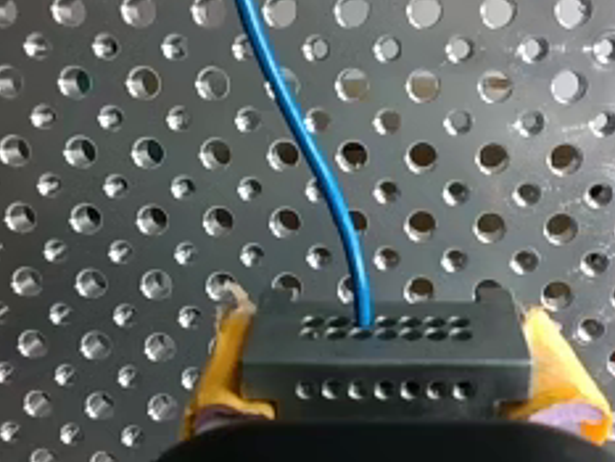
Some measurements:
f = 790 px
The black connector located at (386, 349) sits 11.0 cm from the camera.
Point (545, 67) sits 21.4 cm from the camera.
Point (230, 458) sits 8.0 cm from the camera.
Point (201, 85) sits 23.1 cm from the camera.
